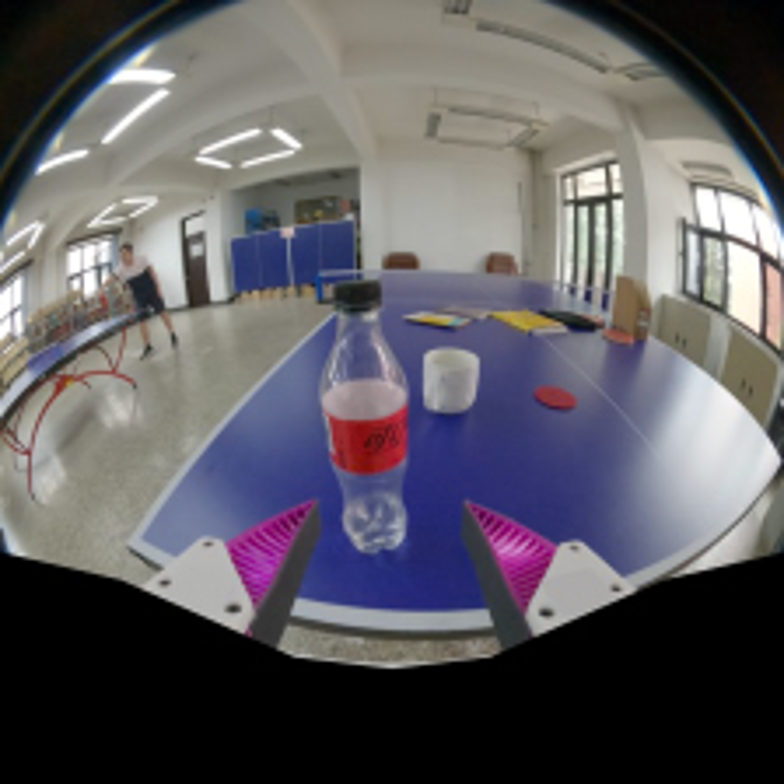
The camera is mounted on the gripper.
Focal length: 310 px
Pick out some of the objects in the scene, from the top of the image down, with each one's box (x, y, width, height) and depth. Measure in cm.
blue folding partition: [231, 220, 126, 70]; 614.0 cm
brown chair: [486, 252, 32, 24]; 575.7 cm
brown chair: [382, 252, 38, 18]; 579.5 cm
cardboard box: [612, 276, 39, 64]; 98.8 cm
plastic bottle: [318, 280, 92, 273]; 19.6 cm
yellow book: [494, 312, 73, 20]; 108.8 cm
colorful magazine: [402, 312, 67, 17]; 103.8 cm
black pouch: [539, 312, 59, 20]; 109.9 cm
white cup: [424, 350, 56, 63]; 46.0 cm
red round coaster: [536, 385, 42, 25]; 54.1 cm

